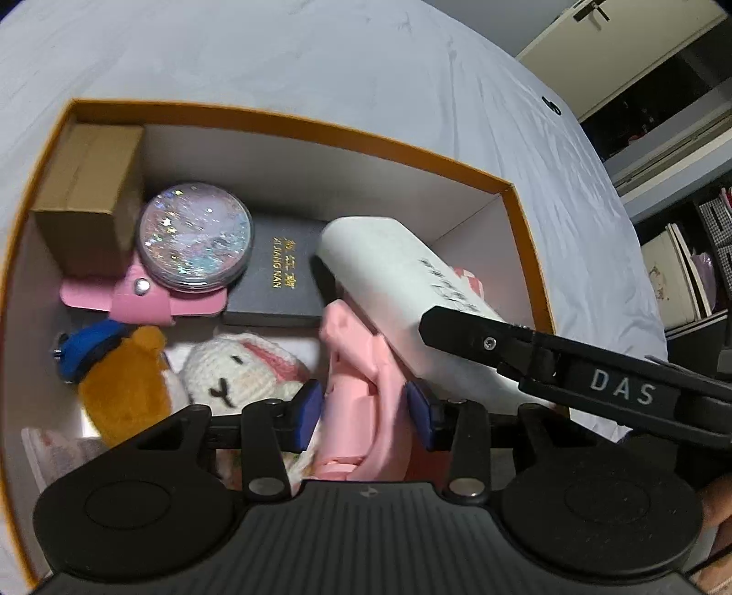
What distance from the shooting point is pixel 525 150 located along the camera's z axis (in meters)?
0.528

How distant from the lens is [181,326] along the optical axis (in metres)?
0.171

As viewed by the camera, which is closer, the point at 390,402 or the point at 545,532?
the point at 545,532

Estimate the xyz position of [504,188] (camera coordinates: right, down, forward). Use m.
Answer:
(0.100, -0.087, 0.226)

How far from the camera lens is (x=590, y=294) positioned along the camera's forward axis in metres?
0.465

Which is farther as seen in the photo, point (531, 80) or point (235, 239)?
point (531, 80)

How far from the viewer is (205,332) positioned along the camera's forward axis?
0.178 metres

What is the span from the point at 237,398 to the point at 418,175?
0.169 m

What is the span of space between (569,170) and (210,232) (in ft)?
2.519

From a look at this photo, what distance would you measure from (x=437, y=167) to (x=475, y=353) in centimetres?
13.7

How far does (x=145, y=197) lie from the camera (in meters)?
0.163

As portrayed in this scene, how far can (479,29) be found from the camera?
1.241m

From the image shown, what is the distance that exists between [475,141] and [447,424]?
44.9 centimetres

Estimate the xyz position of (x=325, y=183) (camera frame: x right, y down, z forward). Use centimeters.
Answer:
(-2.7, -7.7, 20.3)

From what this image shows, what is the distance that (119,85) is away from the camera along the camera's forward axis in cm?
19.1

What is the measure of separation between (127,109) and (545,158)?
27.33 inches

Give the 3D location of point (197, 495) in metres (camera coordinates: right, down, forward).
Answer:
(-0.033, 0.037, 0.053)

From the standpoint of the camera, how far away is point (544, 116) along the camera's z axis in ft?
2.341

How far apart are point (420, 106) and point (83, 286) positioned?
0.426 meters

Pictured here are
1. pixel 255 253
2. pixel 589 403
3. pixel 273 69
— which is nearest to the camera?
pixel 589 403

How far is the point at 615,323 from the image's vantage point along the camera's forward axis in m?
0.492

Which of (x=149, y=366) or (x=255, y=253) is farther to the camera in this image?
(x=255, y=253)

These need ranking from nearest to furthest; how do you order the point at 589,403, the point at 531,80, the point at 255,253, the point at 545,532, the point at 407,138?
the point at 545,532 → the point at 589,403 → the point at 255,253 → the point at 407,138 → the point at 531,80
